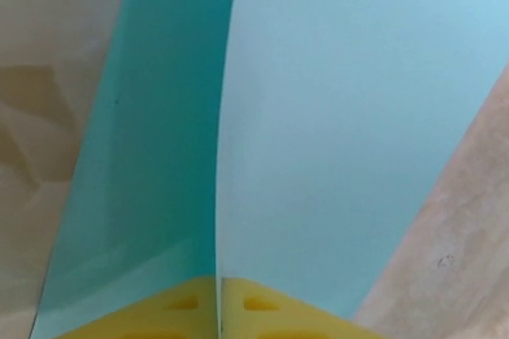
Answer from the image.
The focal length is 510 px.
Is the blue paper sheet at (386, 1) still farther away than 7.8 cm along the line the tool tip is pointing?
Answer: No
